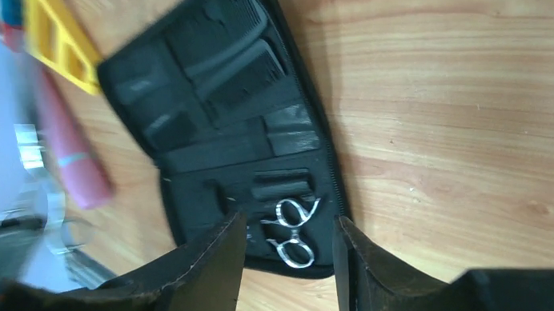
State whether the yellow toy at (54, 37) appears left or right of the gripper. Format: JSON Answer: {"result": "left"}
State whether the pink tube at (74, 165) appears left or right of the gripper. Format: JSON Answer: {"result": "left"}
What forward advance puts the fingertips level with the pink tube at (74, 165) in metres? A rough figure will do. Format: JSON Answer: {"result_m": 0.21}
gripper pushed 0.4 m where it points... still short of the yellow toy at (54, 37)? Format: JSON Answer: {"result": false}
